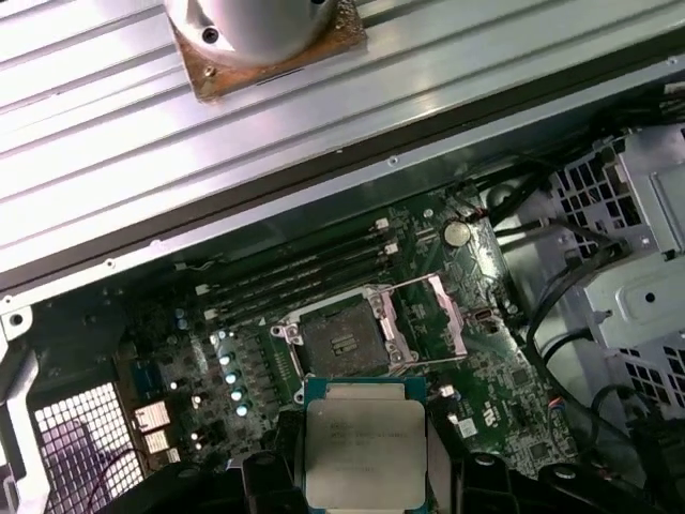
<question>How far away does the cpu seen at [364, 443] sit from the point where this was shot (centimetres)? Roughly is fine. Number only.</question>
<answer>15</answer>
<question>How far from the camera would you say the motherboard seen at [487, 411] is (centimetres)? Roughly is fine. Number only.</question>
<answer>33</answer>
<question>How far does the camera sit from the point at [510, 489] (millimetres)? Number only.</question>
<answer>98</answer>
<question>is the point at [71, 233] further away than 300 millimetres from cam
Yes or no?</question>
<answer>Yes</answer>
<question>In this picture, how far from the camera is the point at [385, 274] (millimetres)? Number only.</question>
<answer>339</answer>
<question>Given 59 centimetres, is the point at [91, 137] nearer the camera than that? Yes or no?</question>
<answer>Yes</answer>
